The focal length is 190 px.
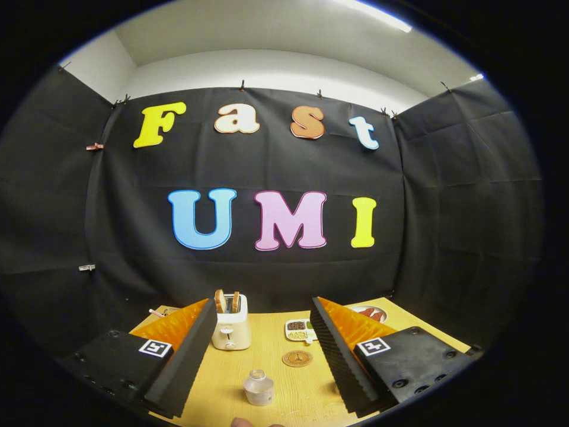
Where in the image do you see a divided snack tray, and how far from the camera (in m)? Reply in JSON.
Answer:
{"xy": [299, 330], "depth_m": 0.603}

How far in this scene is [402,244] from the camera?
1.10 metres

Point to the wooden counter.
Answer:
(226, 379)

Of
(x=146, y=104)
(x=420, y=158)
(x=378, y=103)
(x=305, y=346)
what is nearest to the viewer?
(x=305, y=346)

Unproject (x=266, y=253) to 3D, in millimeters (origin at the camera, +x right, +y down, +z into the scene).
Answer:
(-79, 204, 844)

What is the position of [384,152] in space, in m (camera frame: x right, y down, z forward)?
(0.664, -0.465, 1.103)

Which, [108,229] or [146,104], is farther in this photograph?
[146,104]

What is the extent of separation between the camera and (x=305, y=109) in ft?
3.23

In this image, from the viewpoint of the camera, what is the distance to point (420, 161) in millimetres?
1012

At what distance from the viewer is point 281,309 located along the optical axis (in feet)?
2.78

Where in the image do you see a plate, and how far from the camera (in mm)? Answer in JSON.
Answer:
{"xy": [370, 312], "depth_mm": 684}

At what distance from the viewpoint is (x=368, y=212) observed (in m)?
1.01

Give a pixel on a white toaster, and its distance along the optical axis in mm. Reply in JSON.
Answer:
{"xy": [231, 330], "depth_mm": 448}

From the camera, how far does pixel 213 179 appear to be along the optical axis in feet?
2.67

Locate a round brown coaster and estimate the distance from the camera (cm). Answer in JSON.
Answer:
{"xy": [297, 358], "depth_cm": 44.0}

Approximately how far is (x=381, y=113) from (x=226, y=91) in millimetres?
1113

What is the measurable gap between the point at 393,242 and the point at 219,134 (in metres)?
1.20

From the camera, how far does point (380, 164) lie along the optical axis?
107.7cm

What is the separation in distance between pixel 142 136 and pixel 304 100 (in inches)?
37.44

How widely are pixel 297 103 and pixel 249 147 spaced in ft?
1.54

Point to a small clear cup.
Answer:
(259,388)

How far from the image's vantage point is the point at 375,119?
1.13 meters

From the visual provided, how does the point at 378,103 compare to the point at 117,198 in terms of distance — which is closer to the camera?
the point at 117,198
